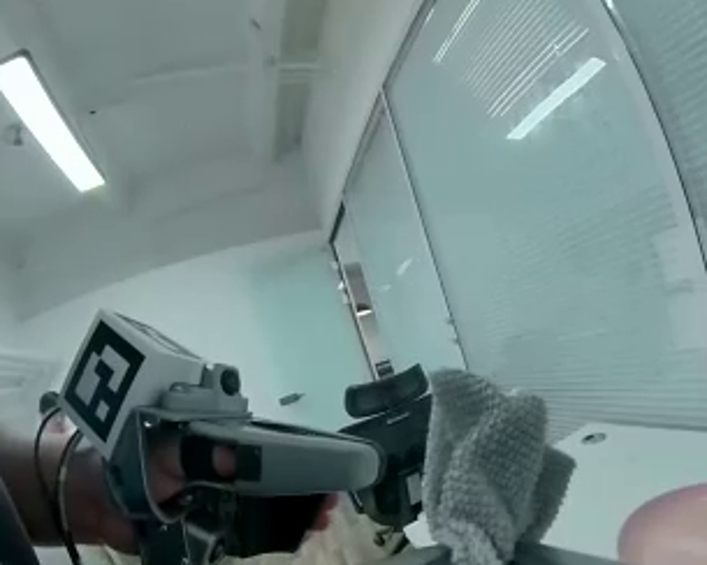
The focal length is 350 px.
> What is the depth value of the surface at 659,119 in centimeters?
The surface at 659,119 sits about 50 cm away.
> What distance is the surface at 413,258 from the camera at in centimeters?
Approximately 168 cm.
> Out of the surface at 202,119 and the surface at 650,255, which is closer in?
The surface at 650,255 is nearer.
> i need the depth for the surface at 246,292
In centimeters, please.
Somewhere near 323 cm.
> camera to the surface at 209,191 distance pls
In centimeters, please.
It's about 348 cm away.
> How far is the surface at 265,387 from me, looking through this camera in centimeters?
It's roughly 301 cm from the lens.
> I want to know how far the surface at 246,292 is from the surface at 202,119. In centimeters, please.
Somewhere around 150 cm.
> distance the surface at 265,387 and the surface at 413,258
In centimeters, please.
The distance is about 195 cm.
